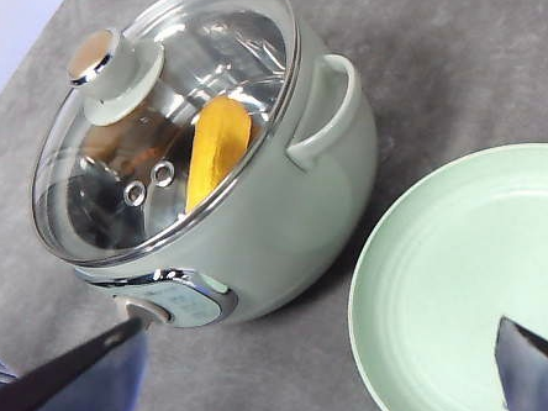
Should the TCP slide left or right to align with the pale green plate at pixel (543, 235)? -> right
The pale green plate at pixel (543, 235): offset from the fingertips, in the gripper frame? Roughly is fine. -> right 14 centimeters; down 6 centimeters; forward 20 centimeters
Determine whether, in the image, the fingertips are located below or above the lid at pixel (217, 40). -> below
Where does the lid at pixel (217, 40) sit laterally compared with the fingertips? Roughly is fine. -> left 8 centimeters
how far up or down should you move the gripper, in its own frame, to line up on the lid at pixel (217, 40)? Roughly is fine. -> up 5 centimeters
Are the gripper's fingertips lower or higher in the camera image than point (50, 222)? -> lower
